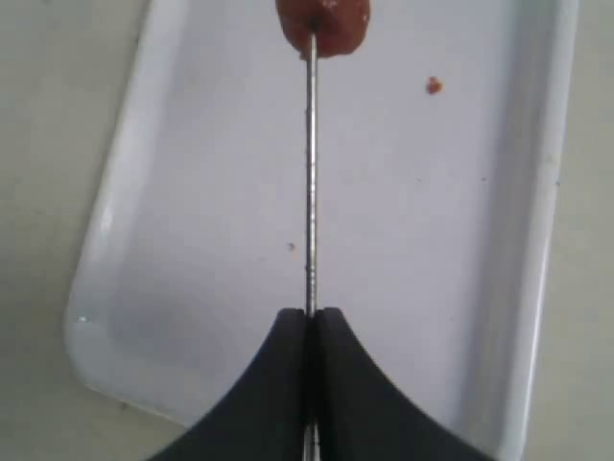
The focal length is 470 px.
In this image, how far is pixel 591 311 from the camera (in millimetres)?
150

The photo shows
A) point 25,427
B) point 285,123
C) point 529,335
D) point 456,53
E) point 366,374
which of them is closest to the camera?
point 366,374

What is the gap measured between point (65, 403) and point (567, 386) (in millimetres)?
208

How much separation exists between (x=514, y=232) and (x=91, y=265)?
0.613 feet

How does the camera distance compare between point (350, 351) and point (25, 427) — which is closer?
point (350, 351)

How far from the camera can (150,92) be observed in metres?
0.24

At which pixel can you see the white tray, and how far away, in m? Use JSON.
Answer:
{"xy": [191, 241], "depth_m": 0.211}

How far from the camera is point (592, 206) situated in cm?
15.5

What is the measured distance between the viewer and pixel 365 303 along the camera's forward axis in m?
0.18

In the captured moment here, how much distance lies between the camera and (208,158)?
0.711ft

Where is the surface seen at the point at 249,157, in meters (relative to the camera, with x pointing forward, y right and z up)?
(0.209, -0.025, 0.024)

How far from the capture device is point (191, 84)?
0.23 m

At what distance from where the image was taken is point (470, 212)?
168 millimetres

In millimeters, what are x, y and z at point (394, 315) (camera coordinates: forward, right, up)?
(172, 32, -38)

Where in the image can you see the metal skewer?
[311, 183]

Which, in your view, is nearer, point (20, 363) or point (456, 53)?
point (456, 53)

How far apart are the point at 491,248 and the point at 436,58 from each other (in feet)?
0.25

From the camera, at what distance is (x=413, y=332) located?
168 mm

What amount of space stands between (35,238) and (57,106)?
7.4 cm
